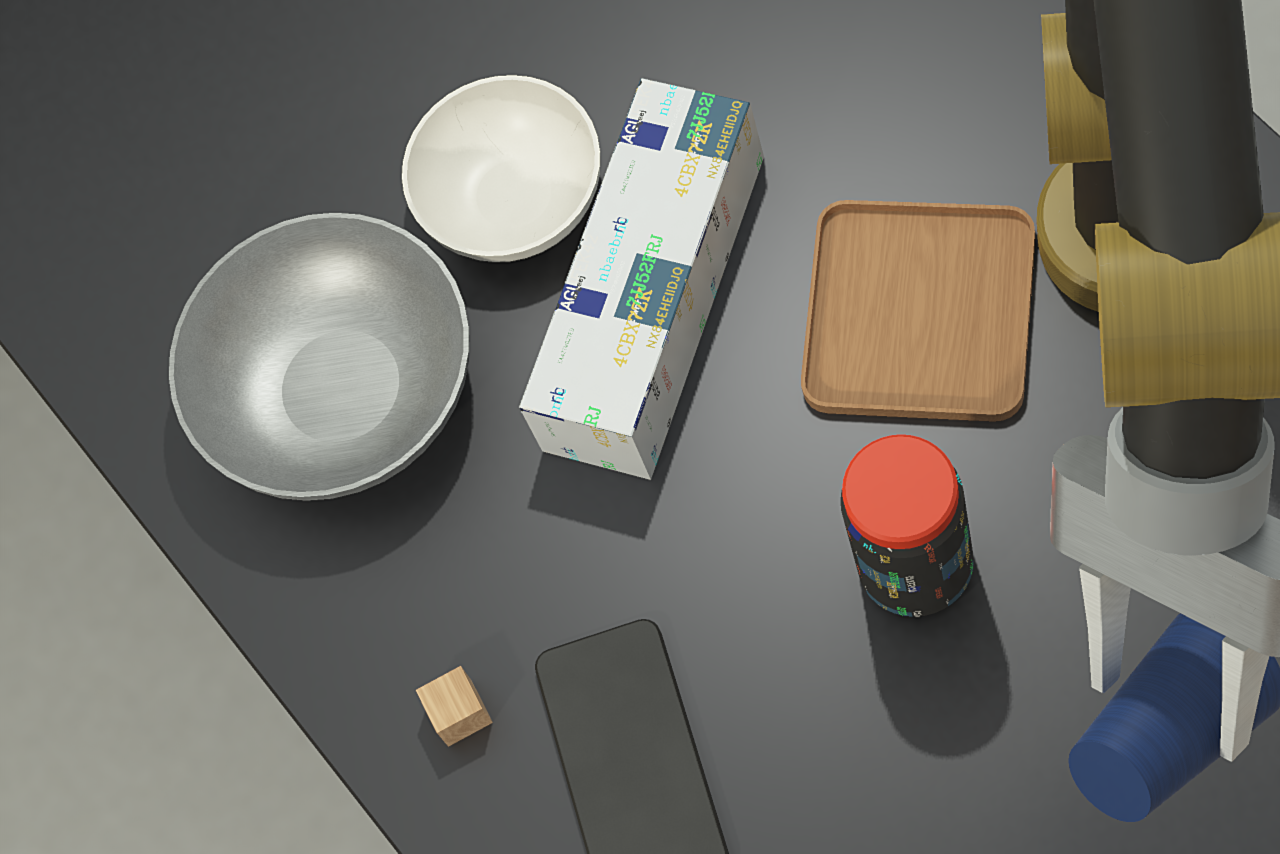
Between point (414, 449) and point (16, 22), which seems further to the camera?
point (16, 22)

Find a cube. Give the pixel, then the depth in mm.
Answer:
[454,706], 1566 mm

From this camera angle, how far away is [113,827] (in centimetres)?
241.8

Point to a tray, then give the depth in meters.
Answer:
(919,310), 1.639 meters

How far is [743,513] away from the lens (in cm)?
161.2

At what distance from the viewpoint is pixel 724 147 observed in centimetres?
162.3

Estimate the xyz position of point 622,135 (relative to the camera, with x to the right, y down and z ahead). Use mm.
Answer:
(-10, -172, 1637)

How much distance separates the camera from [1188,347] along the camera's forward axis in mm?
1156

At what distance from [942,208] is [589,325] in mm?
229

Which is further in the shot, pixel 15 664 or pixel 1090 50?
pixel 15 664

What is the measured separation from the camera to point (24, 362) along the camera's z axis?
5.662ft

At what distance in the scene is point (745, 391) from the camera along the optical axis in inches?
64.58

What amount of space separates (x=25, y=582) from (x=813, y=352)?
3.659 feet

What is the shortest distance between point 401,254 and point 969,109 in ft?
1.17

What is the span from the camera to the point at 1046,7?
67.07 inches

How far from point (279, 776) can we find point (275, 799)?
0.81 inches

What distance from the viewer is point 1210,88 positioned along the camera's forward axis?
1144 mm

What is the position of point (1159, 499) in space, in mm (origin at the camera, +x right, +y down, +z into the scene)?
(228, 32, 1217)

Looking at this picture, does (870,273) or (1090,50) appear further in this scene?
(870,273)
